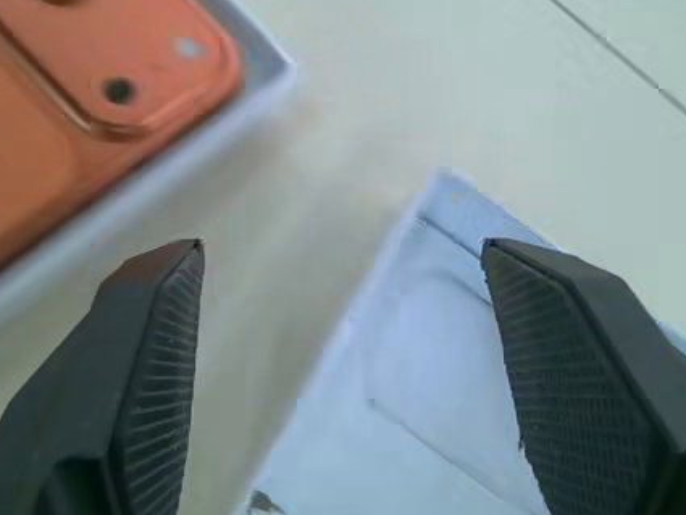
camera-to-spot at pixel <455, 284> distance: 18.7 centimeters
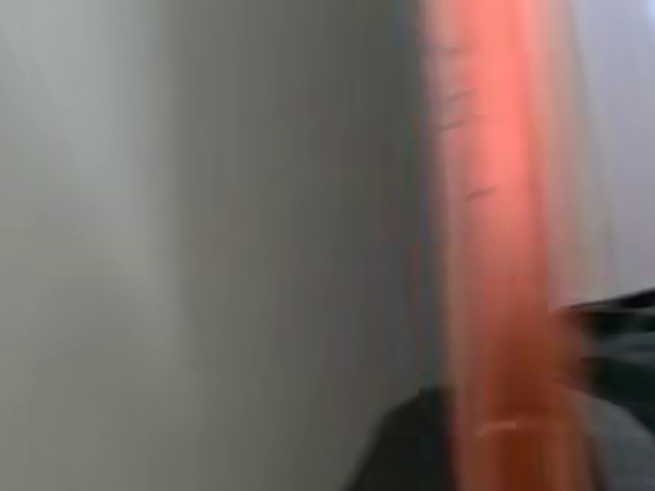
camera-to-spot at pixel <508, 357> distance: 5.7 centimeters
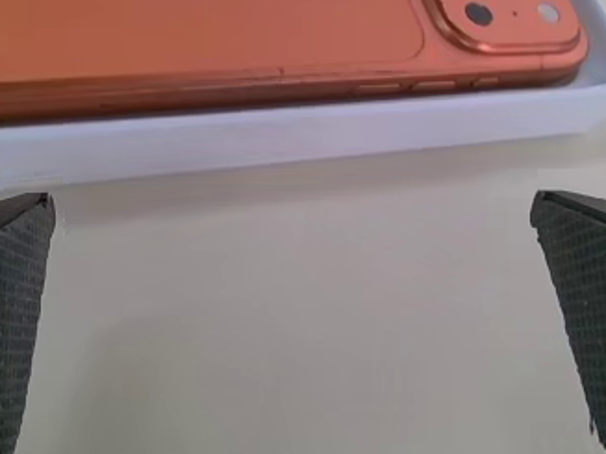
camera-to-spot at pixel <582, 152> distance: 21.1 centimeters
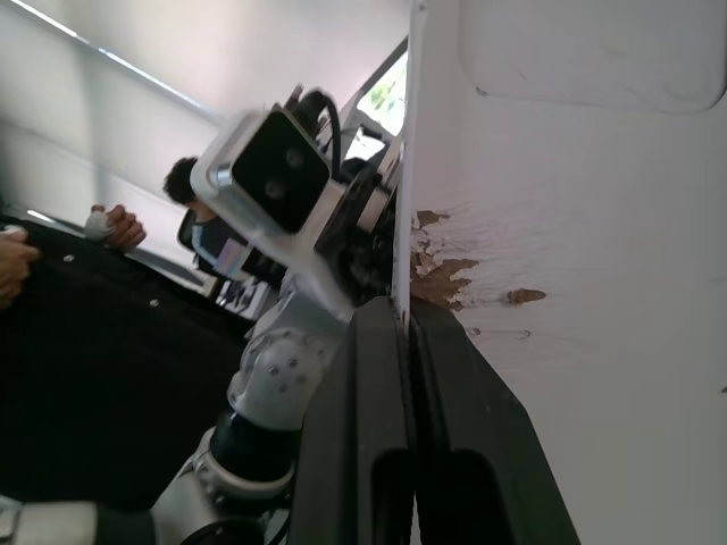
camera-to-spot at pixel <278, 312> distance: 26.2 centimeters
